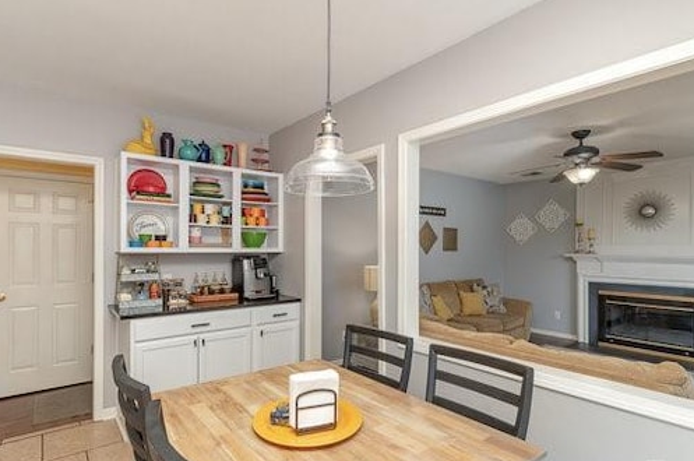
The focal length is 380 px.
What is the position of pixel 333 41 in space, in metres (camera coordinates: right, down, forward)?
(-0.08, -1.08, 2.23)

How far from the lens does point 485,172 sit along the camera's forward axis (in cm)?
558

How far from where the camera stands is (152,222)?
3.14m

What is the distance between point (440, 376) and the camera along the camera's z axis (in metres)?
1.64

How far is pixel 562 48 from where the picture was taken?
5.74ft

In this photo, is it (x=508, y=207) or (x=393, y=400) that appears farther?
(x=508, y=207)

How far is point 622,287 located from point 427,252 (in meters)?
2.65

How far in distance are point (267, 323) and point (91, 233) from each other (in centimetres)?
205

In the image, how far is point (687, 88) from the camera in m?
2.70

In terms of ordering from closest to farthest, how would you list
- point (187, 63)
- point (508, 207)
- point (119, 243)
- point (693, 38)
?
point (693, 38) < point (187, 63) < point (119, 243) < point (508, 207)

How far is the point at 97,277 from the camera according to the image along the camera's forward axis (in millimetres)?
2967

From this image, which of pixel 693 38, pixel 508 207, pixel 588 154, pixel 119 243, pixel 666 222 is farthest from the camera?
pixel 508 207

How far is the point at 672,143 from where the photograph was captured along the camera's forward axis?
13.6 ft

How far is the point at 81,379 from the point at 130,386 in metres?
3.37

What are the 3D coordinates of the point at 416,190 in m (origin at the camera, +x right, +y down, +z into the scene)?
(0.44, -0.25, 2.45)

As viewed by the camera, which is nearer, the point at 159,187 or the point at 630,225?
the point at 159,187

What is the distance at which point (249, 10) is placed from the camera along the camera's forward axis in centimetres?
194

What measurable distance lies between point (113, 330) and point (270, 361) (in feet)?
4.21

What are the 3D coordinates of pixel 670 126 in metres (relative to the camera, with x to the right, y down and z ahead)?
(2.96, -0.94, 3.56)

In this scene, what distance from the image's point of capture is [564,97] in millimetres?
1727

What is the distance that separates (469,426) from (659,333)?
521 centimetres

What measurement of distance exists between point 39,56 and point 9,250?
1.98 meters
